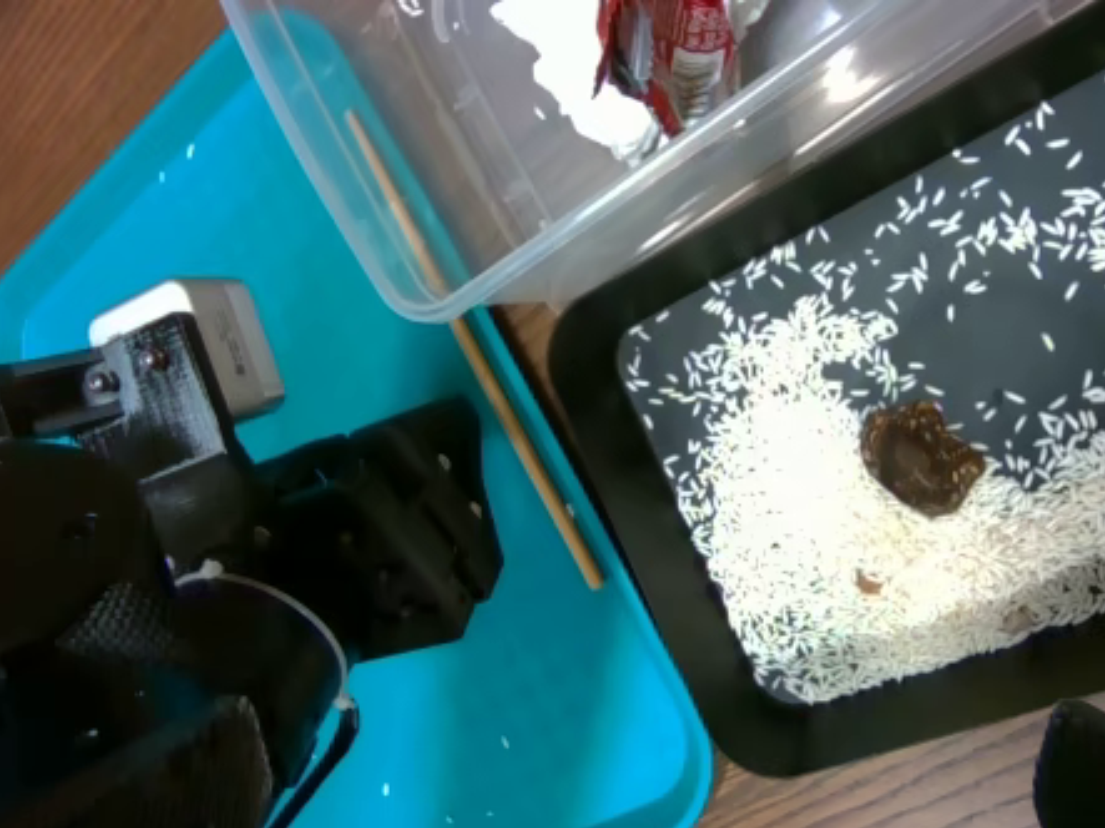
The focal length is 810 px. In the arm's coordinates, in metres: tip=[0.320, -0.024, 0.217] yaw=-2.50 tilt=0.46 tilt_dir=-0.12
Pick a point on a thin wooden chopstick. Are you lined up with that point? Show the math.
Thin wooden chopstick: pixel (545, 487)
Where the gripper would land: (851, 475)
Offset right in the picture: about -0.126 m
Offset up in the picture: about -0.012 m
Picture right, in the arm's axes = (cos(yaw), sin(yaw)) = (cos(-2.50), sin(-2.50)) = (-0.801, -0.598)
Picture up, in the arm's axes = (-sin(yaw), cos(yaw)) = (0.598, -0.801)
Move = offset right * picture right + offset up * picture up = -0.126 * (-0.801, -0.598) + (-0.012) * (0.598, -0.801) = (0.094, 0.085) m
Goal = tip + move = (0.320, -0.024) + (0.094, 0.085) = (0.414, 0.061) m
Length of the move = sqrt(0.094^2 + 0.085^2) = 0.127 m
Lined up (within 0.02 m)? 0.127 >= 0.02, so no
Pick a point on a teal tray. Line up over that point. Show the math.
Teal tray: pixel (530, 759)
Where the gripper would land: (851, 475)
Offset right in the picture: about -0.137 m
Offset up in the picture: about -0.138 m
Picture right, in the arm's axes = (cos(yaw), sin(yaw)) = (cos(-2.50), sin(-2.50)) = (-0.801, -0.598)
Picture up, in the arm's axes = (-sin(yaw), cos(yaw)) = (0.598, -0.801)
Move = offset right * picture right + offset up * picture up = -0.137 * (-0.801, -0.598) + (-0.138) * (0.598, -0.801) = (0.027, 0.192) m
Goal = tip + move = (0.320, -0.024) + (0.027, 0.192) = (0.347, 0.168) m
Length of the move = sqrt(0.027^2 + 0.192^2) = 0.194 m
Lined up to begin with (within 0.02 m)? 0.194 >= 0.02, so no
